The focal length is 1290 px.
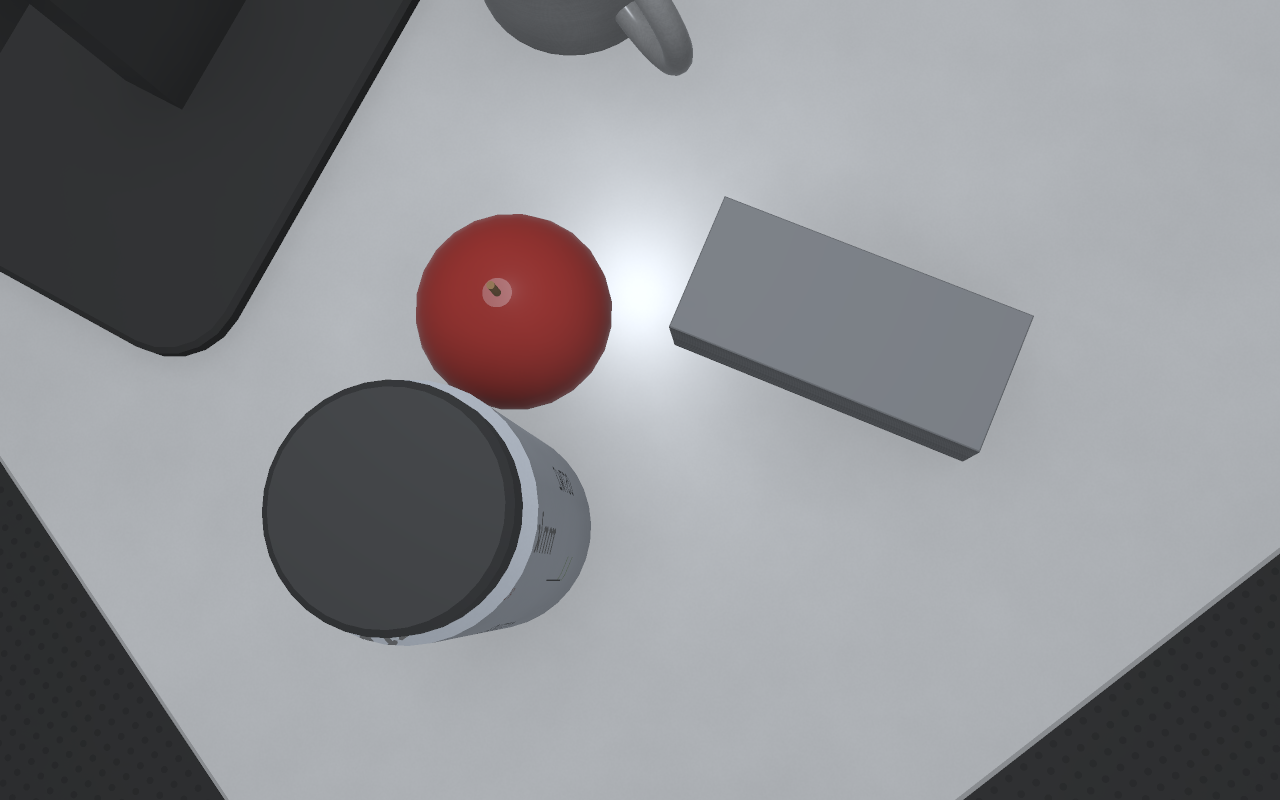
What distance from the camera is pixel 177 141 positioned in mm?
466

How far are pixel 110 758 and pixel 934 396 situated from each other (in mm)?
1068

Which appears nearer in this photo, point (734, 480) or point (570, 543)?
point (570, 543)

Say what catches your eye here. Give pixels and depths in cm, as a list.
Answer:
- jar (421,515): 31.1 cm

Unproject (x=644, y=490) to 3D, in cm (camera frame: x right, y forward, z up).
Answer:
(0.2, 44.5, -3.1)

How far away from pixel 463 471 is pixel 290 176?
19.6 centimetres

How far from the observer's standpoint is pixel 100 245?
46.3 centimetres

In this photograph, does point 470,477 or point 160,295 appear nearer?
point 470,477

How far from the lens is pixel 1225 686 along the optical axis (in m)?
1.151

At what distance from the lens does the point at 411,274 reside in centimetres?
46.2

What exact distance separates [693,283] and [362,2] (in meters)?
0.166

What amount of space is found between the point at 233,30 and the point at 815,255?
0.751 ft

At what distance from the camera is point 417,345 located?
18.06 inches

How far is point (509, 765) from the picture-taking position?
1.430 feet

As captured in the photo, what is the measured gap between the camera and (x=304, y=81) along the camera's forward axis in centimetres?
46.5

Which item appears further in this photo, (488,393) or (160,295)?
(160,295)

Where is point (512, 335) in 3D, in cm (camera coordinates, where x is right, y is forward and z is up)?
(-3.9, 39.7, 2.0)

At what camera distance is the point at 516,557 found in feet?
1.068
